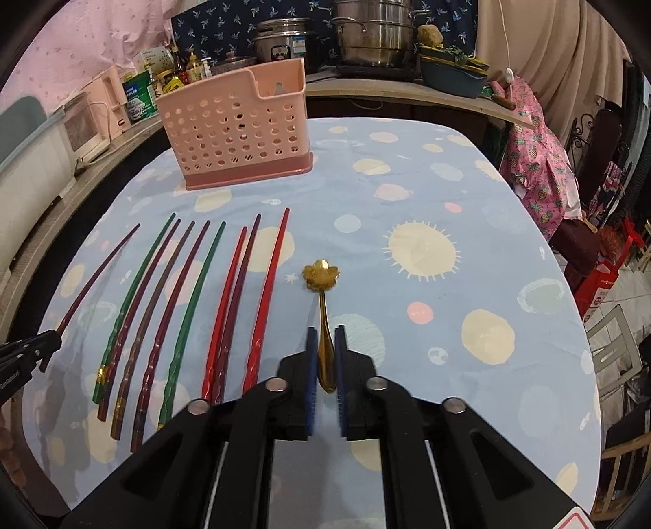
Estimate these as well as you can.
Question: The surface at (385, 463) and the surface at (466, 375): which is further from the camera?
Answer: the surface at (466, 375)

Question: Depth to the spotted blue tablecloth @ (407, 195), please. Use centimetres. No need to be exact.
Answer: 26 centimetres

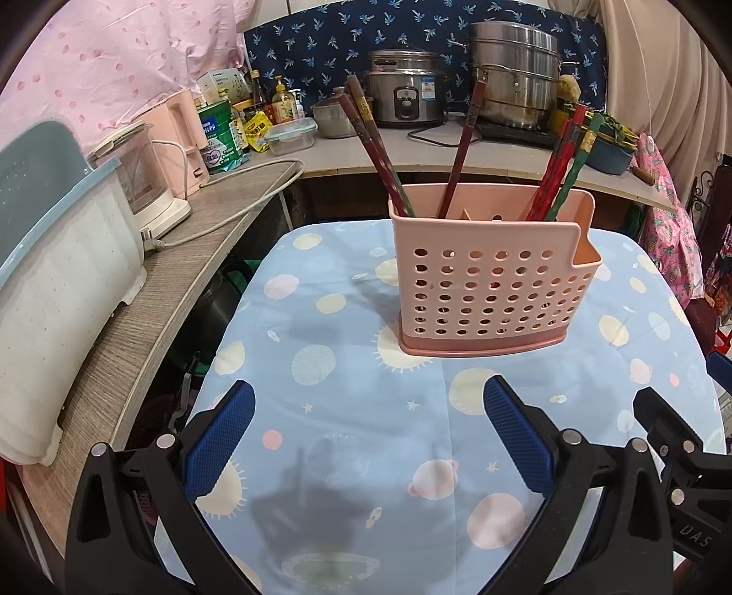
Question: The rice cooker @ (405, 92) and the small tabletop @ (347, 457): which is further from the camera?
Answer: the rice cooker

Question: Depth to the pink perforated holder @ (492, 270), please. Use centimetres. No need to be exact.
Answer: 19 centimetres

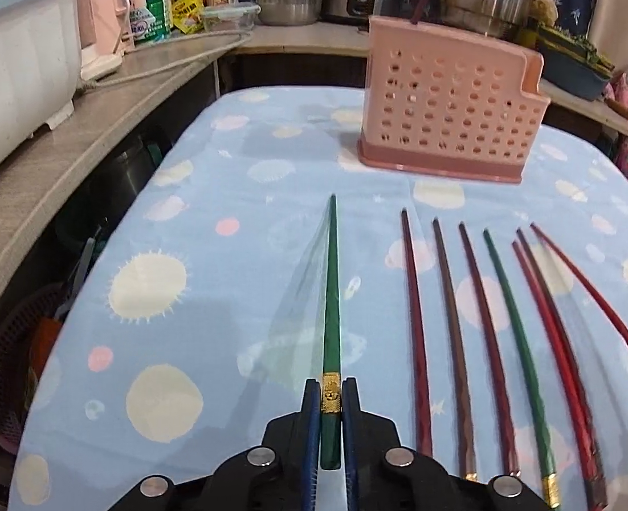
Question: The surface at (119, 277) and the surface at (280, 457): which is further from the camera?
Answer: the surface at (119, 277)

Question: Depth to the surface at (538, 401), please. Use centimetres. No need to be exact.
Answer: 17 centimetres

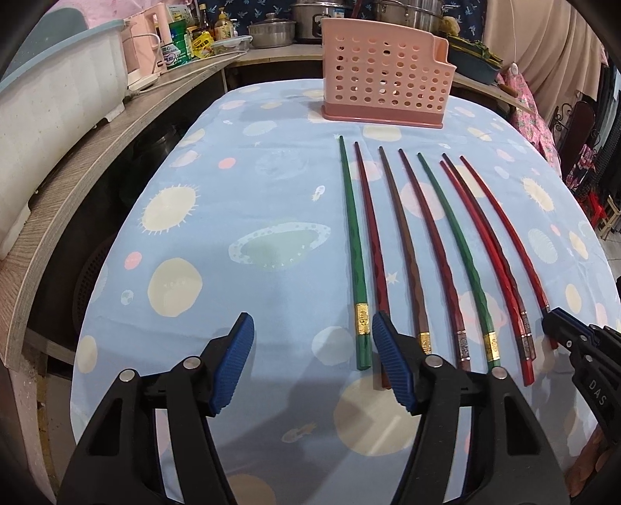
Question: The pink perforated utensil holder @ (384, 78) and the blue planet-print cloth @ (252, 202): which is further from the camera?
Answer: the pink perforated utensil holder

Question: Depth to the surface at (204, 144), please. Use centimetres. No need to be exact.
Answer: 27 centimetres

